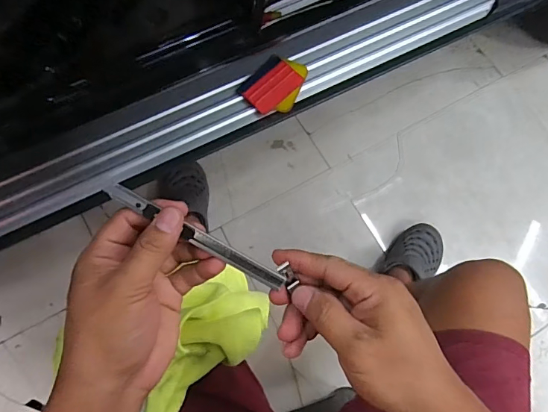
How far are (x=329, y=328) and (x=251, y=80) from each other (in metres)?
0.548

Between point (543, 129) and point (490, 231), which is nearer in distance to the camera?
point (490, 231)

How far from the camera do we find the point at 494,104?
3.794 ft

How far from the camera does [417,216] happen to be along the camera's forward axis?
103.6cm

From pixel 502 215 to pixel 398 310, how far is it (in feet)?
3.096

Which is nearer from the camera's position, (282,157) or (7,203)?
(7,203)

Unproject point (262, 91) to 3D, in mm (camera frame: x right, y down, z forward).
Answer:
(-20, -195, 710)

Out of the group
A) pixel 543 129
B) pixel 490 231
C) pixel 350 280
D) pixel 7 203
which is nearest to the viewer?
pixel 350 280

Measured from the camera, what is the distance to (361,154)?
3.520ft

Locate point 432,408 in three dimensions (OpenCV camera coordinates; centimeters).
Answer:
(9.5, 12.1, 24.5)

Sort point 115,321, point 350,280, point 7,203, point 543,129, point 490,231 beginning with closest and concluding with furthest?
1. point 115,321
2. point 350,280
3. point 7,203
4. point 490,231
5. point 543,129

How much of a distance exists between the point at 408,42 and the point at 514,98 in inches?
22.13

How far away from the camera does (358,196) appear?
3.449ft

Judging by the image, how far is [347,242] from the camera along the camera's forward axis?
1.046 m

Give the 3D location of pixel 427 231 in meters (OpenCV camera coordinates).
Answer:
(0.360, 0.058, 0.969)

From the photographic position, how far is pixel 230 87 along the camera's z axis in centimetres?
70.5

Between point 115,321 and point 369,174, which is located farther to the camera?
point 369,174

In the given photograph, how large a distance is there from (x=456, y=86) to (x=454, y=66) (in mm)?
64

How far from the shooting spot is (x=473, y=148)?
3.612 ft

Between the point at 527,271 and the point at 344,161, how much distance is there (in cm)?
52.2

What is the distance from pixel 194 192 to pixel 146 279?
746 millimetres

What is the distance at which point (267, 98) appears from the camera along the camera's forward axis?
710 mm

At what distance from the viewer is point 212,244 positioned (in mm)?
285
